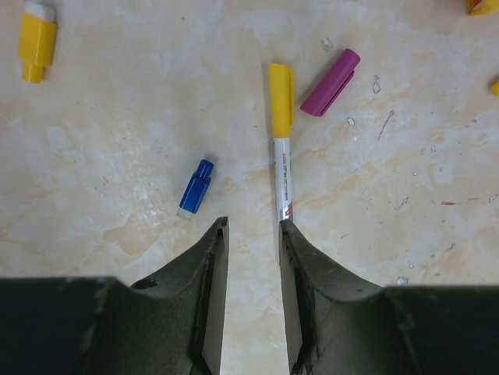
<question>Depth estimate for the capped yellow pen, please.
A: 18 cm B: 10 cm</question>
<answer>A: 18 cm</answer>
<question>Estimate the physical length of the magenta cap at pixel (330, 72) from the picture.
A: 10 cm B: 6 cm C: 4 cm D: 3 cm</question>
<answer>C: 4 cm</answer>
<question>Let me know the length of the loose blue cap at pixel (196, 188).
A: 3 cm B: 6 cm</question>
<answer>A: 3 cm</answer>
